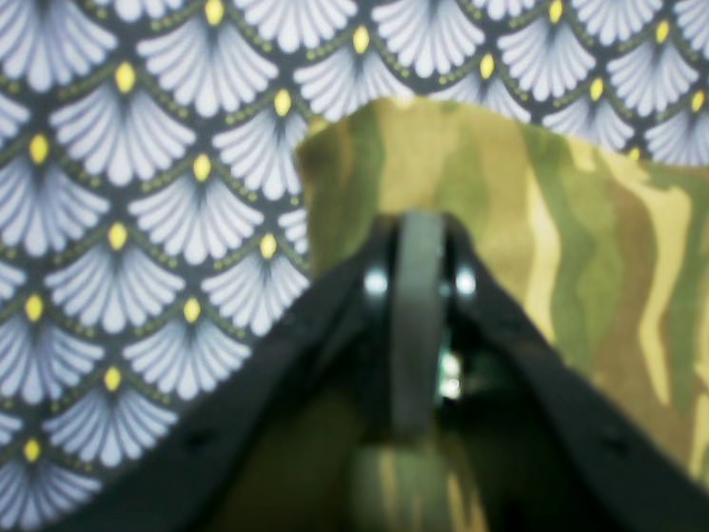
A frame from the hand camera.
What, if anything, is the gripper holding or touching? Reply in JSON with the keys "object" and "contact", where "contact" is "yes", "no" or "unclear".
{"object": "camouflage-patterned cloth", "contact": "unclear"}
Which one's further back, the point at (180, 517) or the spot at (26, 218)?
The spot at (26, 218).
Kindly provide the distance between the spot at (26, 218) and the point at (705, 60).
0.211 m.
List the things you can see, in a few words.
Camouflage cloth, fan-patterned fabric, dark gripper
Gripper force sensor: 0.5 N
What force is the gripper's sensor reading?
The gripper's force sensor reads 0.5 N.
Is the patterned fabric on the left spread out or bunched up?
It is spread out flat.
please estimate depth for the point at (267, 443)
0.068 m.
